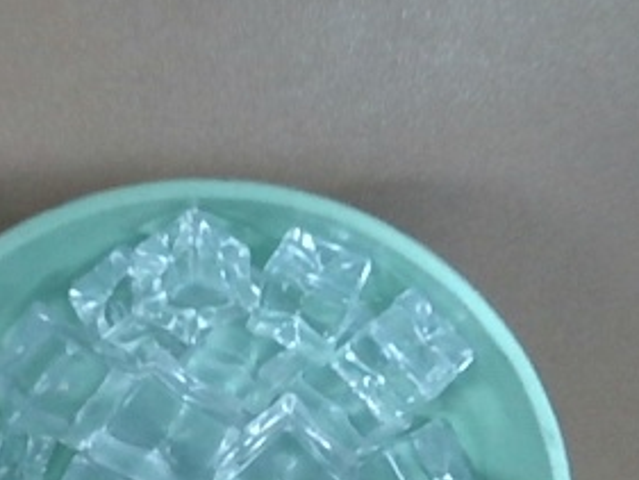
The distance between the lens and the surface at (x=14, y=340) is 7 in.
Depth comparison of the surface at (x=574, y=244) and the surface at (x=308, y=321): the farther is the surface at (x=574, y=244).
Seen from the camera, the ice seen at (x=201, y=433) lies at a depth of 7 in.
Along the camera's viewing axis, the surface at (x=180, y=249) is 7 in out.
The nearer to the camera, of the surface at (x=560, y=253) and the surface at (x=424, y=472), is the surface at (x=424, y=472).
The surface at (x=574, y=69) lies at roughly 8 in from the camera.
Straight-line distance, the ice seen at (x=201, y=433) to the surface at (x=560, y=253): 4 in.
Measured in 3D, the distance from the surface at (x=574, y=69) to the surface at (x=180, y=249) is 4 in.
